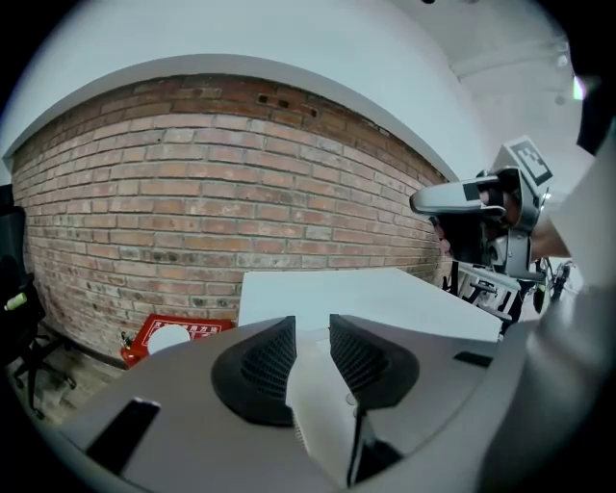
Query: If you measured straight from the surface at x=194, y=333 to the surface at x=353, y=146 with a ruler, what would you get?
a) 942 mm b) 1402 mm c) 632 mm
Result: a
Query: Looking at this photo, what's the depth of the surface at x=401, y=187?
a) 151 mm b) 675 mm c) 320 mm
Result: b
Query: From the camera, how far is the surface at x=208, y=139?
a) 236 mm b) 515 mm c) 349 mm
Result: c
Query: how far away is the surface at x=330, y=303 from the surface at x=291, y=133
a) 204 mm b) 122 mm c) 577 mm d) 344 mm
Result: c
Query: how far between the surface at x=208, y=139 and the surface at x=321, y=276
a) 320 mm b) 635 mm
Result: b
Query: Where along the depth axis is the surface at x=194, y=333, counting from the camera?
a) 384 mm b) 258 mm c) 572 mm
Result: a
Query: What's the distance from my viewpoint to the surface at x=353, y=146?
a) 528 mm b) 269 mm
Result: a
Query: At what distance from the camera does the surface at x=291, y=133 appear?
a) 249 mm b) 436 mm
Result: b
